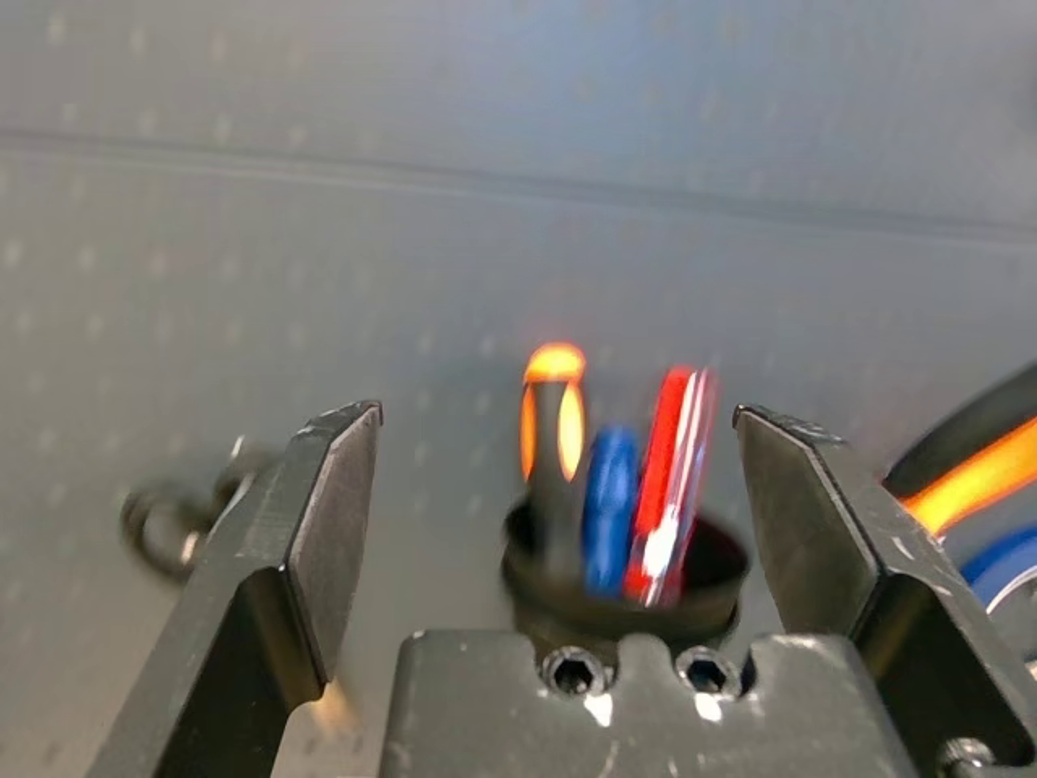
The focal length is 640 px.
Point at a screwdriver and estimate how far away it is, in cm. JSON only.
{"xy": [610, 501], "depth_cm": 23.9}
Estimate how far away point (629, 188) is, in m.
0.237
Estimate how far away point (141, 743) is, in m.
0.060
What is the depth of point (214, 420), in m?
0.255
